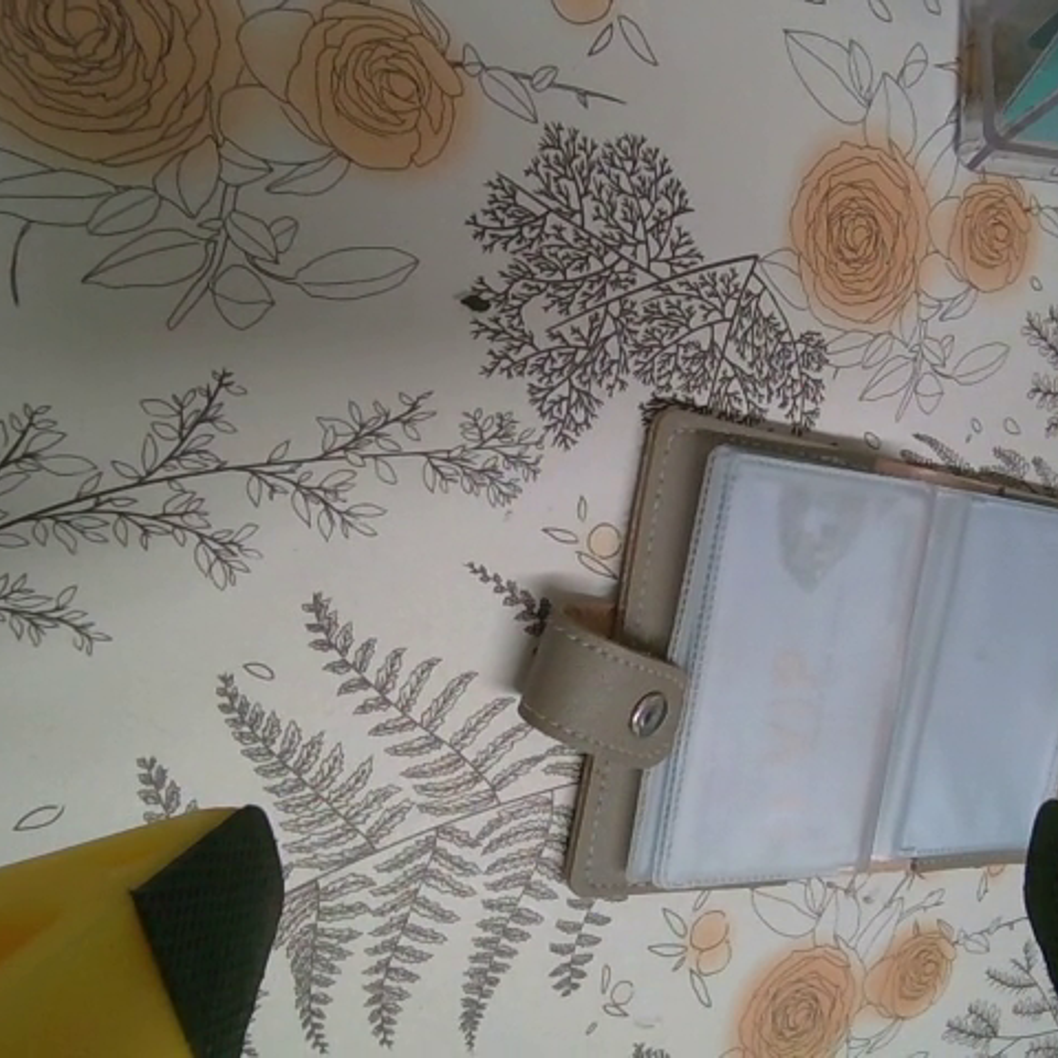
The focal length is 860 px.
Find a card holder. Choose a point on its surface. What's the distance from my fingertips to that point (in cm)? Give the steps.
Where the fingertips would meet: pixel (652, 844), depth ≈ 9.4 cm
Card holder: pixel (812, 677), depth ≈ 19.4 cm
Ahead = object depth − fingertip depth = 19.4 − 9.4 = 10.0 cm
Right of the fingertips ≈ 3.8 cm
Down from the fingertips ≈ -0.1 cm
Straight-line distance = √(ahead² + right² + down²) = √(10.0² + 3.8² + (-0.1)²) = 10.7 cm
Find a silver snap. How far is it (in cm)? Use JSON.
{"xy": [651, 710], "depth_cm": 17.2}
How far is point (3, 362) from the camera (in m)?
0.125
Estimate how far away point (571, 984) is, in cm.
18.7
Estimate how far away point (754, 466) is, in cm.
17.6
